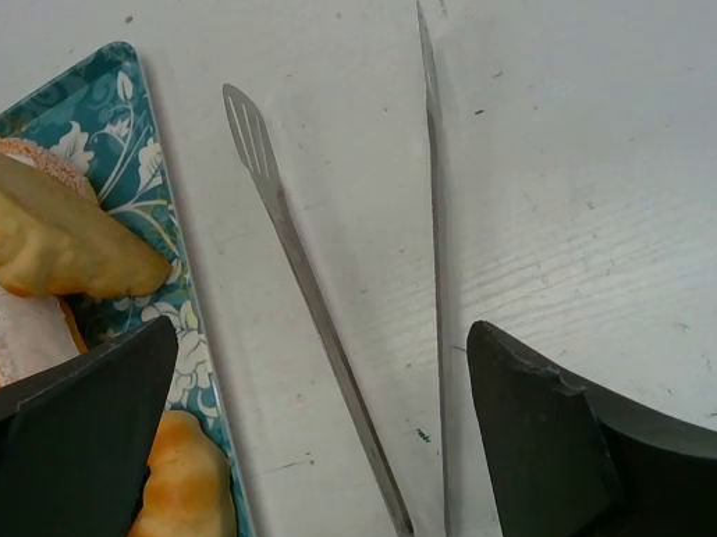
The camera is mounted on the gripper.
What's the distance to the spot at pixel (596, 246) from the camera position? The photo places the spot at pixel (596, 246) at a depth of 253mm.
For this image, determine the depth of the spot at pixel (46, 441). From where the picture was taken, the spot at pixel (46, 441) is about 85mm away.
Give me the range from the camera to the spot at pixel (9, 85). The spot at pixel (9, 85) sits 419mm from the camera.
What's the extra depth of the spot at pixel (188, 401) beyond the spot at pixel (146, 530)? Relative to the camera, the spot at pixel (188, 401) is deeper than the spot at pixel (146, 530) by 51mm.
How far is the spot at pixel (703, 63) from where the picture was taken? The camera sees the spot at pixel (703, 63) at a depth of 250mm.
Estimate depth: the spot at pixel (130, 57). The z-distance from the camera to the spot at pixel (130, 57) is 369mm.
